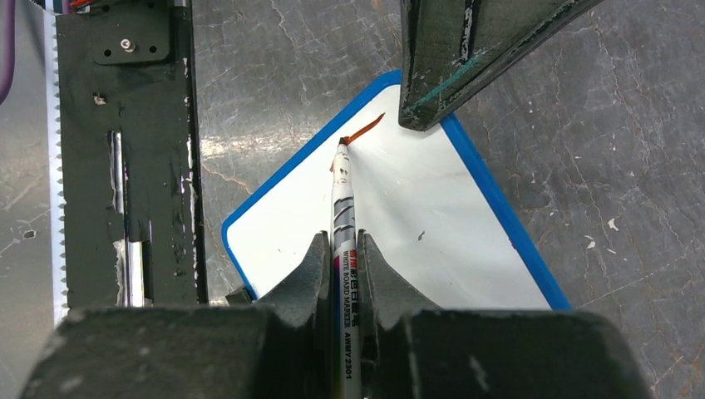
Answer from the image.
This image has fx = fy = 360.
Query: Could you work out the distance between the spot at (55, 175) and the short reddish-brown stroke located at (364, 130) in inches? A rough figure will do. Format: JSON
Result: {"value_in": 12}
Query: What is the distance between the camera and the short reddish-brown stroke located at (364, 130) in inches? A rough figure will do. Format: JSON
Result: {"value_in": 7}
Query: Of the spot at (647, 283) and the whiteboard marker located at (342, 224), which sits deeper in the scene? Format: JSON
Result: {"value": "spot at (647, 283)"}
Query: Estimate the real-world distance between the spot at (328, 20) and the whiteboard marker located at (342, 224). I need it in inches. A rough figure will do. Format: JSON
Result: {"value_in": 10}
